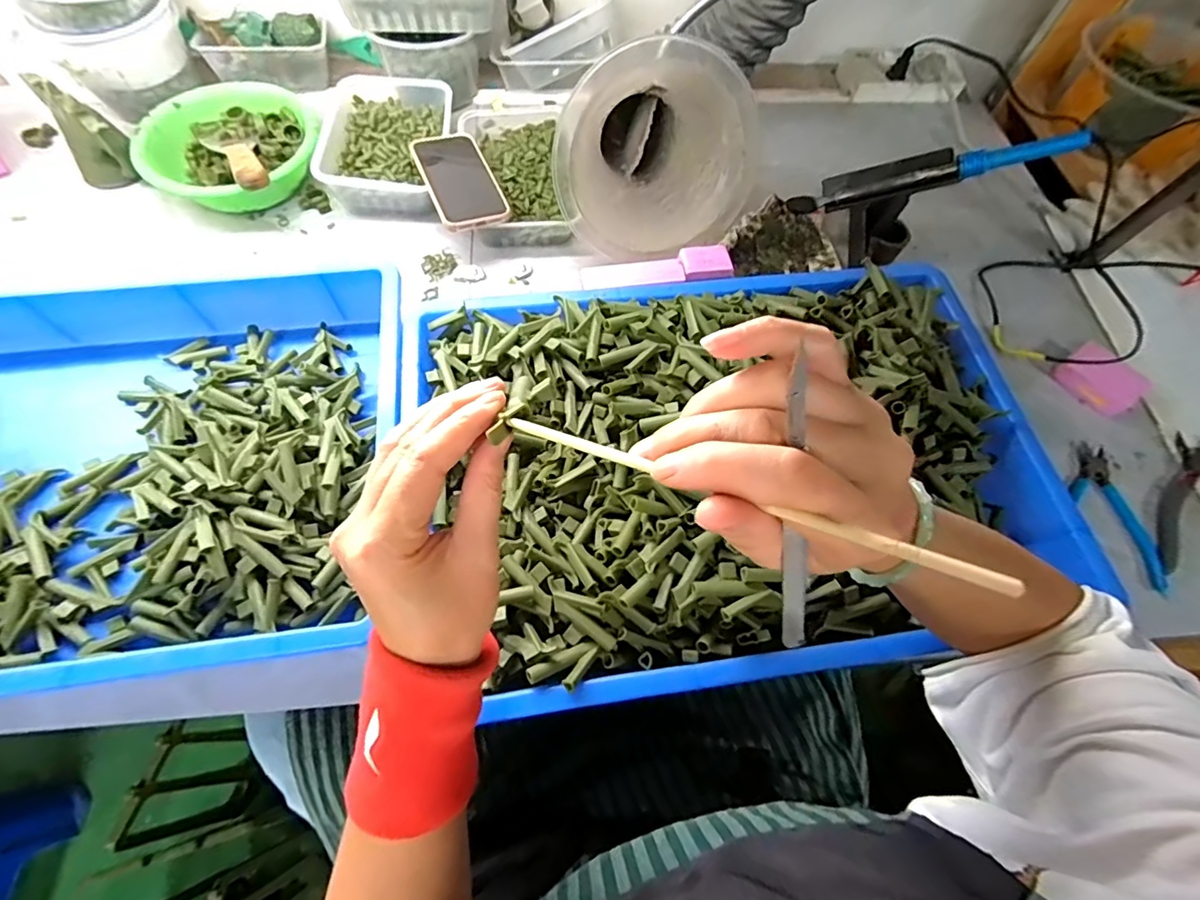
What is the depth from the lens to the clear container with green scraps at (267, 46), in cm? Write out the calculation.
Opposite edges: (191, 40), (328, 56)
Physical size across the view ≈ 19.7 cm
Size in the image = √((328 - 191)² + (56 - 40)²) = 138 px
Focal length ≈ 520 px
Depth = focal length · physical size / size in the image = 520 · 19.7 / 138 = 74.2 cm
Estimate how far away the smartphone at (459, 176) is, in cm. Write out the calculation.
Opposite edges: (441, 136), (481, 227)
Physical size across the view ≈ 11.9 cm
Size in the image = √((481 - 441)² + (227 - 136)²) = 99 px
Depth = focal length · physical size / size in the image = 520 · 11.9 / 99 = 62.5 cm
